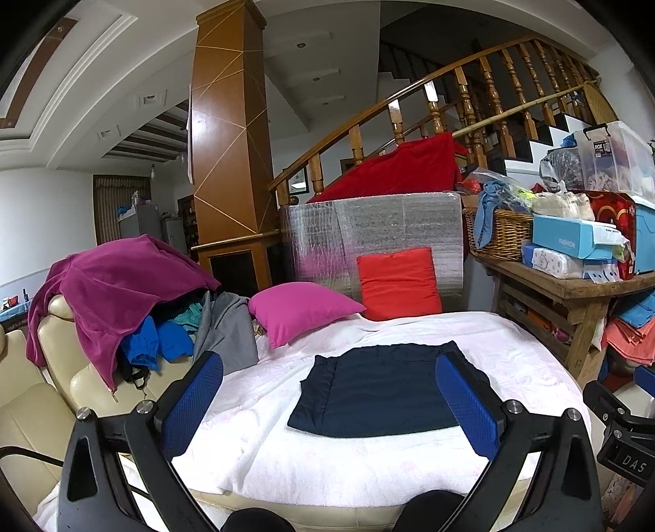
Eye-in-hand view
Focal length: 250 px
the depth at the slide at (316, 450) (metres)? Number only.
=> can't see any slide
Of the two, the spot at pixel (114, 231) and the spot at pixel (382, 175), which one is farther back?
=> spot at pixel (114, 231)
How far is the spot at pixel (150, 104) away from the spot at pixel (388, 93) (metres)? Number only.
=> 3.59
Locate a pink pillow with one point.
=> (301, 313)
